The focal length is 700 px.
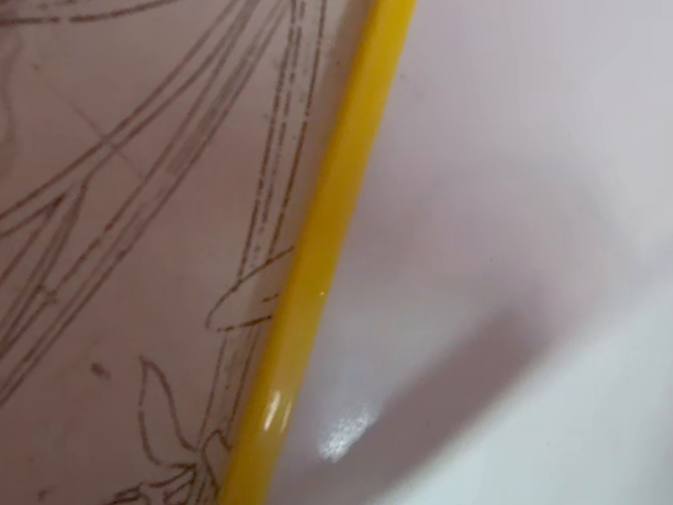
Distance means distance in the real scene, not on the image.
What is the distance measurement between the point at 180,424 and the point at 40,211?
3.1 cm

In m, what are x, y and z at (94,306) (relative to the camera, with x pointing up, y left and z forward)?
(-0.006, 0.028, 0.096)

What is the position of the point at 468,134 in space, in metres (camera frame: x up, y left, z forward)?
(0.018, -0.022, 0.111)

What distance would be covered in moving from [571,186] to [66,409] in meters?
0.083

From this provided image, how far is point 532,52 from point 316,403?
6.4cm

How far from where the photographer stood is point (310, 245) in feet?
0.341

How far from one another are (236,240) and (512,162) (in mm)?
46

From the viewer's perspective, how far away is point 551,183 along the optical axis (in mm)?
119

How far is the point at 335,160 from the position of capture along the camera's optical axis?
103mm

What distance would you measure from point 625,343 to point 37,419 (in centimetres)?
9.8

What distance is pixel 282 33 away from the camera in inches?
3.88

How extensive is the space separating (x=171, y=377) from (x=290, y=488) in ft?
0.080

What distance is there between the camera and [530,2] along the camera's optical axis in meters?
0.111

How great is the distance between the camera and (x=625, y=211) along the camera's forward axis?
12.6 cm

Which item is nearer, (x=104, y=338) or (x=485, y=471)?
(x=104, y=338)

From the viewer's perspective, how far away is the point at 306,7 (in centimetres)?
9.9

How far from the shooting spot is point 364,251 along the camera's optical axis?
108mm

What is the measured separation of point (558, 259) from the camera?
122 millimetres

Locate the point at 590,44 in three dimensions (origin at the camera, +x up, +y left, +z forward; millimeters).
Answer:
(35, -46, 117)
